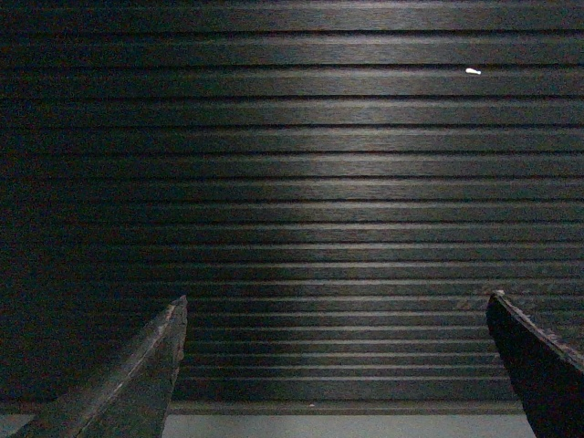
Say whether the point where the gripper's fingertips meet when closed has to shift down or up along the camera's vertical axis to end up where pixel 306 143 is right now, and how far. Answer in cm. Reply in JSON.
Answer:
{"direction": "up", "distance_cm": 9.0}

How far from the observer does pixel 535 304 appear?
385 mm

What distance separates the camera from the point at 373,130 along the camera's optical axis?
0.961ft

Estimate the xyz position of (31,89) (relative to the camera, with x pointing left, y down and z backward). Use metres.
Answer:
(0.204, -0.104, -0.279)

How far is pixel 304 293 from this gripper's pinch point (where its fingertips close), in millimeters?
290

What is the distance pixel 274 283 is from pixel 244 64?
0.211 metres

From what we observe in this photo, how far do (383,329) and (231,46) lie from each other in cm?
32.5

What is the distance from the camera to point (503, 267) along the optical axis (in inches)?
14.37

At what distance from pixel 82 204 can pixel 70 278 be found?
9.2cm

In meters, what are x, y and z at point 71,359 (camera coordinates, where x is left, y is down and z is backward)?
(0.264, 0.155, -0.424)

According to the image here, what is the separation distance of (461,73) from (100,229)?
335 millimetres

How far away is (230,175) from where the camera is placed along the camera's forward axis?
31.2 cm

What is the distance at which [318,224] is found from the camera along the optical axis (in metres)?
0.342

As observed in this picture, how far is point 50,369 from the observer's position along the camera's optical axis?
1.413 feet

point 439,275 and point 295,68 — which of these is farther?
point 439,275

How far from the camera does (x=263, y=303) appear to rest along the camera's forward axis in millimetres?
394

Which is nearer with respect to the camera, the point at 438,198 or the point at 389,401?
the point at 438,198

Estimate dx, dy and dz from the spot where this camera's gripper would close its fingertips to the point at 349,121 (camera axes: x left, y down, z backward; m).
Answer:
(-0.031, -0.105, -0.187)

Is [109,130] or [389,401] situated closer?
[109,130]

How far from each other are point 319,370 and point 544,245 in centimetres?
28.2

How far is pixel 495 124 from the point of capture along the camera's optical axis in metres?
0.290

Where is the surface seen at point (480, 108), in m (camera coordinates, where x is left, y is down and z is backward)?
(-0.141, -0.092, -0.284)

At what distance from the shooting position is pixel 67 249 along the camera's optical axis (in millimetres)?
352

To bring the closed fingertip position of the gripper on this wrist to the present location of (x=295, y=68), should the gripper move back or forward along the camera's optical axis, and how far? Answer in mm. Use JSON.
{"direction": "forward", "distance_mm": 170}

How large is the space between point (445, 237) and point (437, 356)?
16.9 centimetres
